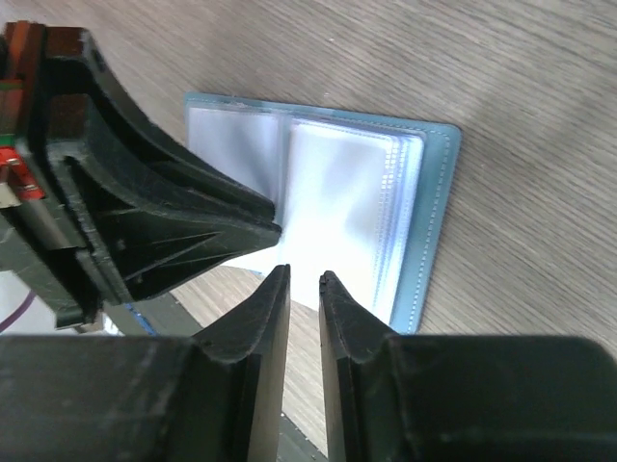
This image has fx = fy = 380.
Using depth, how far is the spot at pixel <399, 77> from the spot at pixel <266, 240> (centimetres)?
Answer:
Roughly 9.9 cm.
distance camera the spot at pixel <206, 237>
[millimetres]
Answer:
Its depth is about 173 mm.
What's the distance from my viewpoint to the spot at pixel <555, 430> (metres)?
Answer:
Depth: 0.030 m.
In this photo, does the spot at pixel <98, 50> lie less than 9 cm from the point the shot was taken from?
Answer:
No.
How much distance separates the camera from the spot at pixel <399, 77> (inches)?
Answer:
Roughly 6.1 in from the viewpoint.
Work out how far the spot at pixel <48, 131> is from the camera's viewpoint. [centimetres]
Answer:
The depth is 9.8 cm.
